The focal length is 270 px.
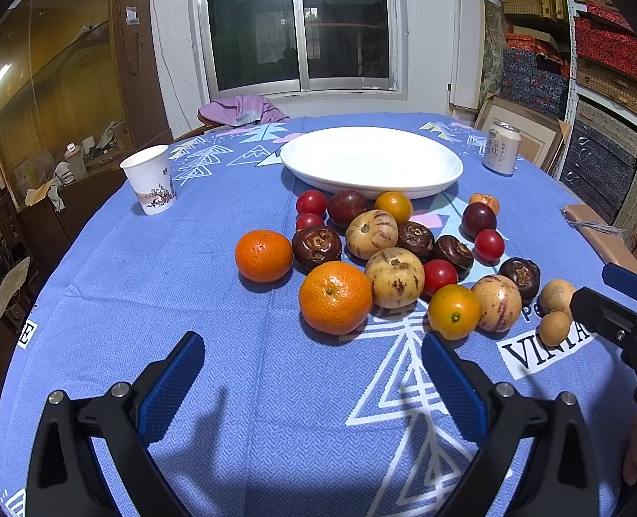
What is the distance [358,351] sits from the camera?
0.165 m

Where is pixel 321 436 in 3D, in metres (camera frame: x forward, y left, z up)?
(0.121, -0.002, -0.098)

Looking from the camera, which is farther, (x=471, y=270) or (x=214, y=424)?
(x=471, y=270)

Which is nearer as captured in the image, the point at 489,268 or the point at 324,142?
the point at 489,268

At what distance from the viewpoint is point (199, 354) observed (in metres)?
0.101

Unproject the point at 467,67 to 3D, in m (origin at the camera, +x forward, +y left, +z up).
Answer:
(1.086, -0.906, 1.148)

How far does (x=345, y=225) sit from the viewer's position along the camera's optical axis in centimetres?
24.8

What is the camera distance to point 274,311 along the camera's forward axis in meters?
0.192

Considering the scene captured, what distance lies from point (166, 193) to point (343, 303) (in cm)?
30.1

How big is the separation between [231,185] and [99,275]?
0.220 meters

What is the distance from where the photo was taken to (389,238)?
0.207m

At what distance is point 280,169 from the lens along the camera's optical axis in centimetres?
38.4

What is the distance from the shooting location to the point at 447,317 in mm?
146

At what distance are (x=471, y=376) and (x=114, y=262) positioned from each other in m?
0.333

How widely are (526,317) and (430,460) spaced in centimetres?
14.5

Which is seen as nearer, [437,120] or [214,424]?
[214,424]

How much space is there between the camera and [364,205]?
9.67 inches

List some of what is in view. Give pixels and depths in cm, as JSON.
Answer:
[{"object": "paper cup", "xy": [150, 178], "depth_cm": 28.4}, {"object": "empty white oval plate", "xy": [372, 160], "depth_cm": 38.2}]
